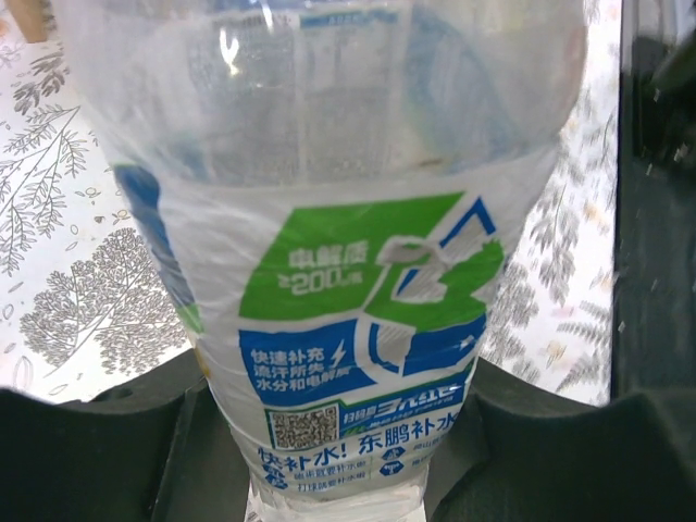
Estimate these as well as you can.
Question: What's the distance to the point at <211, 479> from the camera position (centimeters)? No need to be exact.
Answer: 8 cm

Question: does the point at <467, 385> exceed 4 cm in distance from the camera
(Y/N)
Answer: Y

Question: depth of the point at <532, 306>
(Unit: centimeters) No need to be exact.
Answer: 28 cm

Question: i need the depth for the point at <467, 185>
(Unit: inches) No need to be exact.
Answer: 2 in

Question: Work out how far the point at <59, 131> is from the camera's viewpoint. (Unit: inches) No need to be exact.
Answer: 12 in

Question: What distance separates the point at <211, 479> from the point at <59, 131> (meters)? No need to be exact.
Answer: 0.31 m

